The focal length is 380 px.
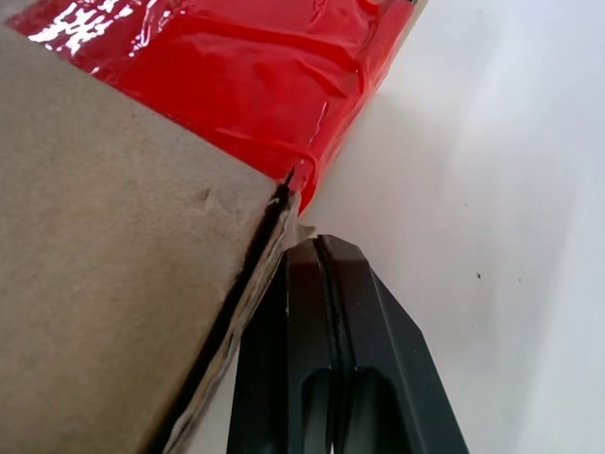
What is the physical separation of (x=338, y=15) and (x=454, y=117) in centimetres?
7.8

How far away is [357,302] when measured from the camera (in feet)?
0.216

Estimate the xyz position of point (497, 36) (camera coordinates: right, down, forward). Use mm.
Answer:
(87, -85, 169)

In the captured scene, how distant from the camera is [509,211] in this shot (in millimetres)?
134

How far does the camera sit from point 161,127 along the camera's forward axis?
6.4 centimetres

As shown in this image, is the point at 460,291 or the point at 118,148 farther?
the point at 460,291

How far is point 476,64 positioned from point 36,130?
6.39 inches

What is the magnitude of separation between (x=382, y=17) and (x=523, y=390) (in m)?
0.107

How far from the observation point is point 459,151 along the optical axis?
14.2 centimetres

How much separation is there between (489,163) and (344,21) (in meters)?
0.083

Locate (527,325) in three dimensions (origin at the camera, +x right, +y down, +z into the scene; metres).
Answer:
(0.069, 0.030, 0.117)

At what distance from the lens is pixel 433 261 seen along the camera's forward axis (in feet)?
0.403

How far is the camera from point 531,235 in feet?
0.428

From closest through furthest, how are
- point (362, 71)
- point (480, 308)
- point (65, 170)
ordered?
1. point (65, 170)
2. point (362, 71)
3. point (480, 308)

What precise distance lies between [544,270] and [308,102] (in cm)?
9.8

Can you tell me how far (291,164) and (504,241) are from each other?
0.091 meters

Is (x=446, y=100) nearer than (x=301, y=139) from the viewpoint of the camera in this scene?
No

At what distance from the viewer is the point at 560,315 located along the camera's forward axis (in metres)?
0.119

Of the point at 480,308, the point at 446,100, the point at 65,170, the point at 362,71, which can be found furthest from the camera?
the point at 446,100

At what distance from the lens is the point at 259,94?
0.079 meters

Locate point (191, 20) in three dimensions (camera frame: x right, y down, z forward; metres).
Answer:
(-0.024, -0.045, 0.083)

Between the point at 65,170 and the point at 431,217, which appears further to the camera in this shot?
the point at 431,217

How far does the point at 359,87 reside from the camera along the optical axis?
0.285 feet
